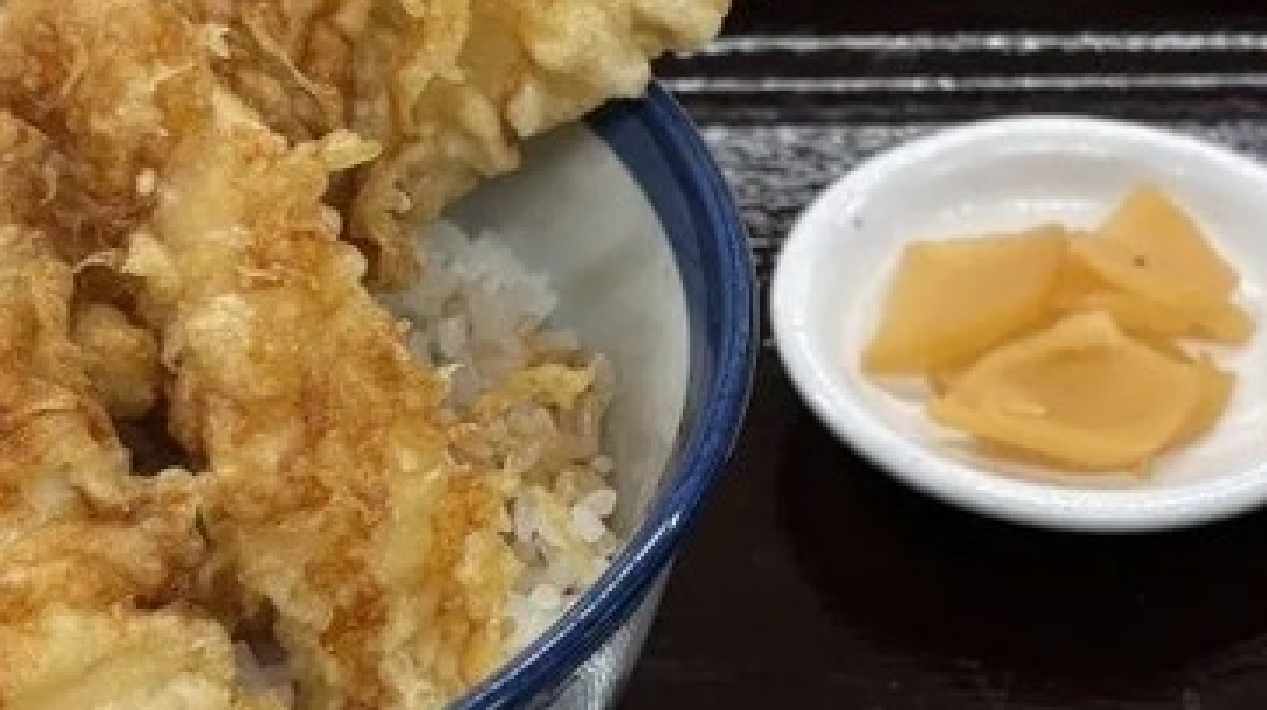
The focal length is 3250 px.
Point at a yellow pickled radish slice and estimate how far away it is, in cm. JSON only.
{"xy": [1076, 396], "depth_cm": 43.2}
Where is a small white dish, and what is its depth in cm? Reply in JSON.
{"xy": [1079, 187], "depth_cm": 47.2}
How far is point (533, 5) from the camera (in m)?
0.367
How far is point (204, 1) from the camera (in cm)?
36.9
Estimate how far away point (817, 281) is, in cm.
44.7
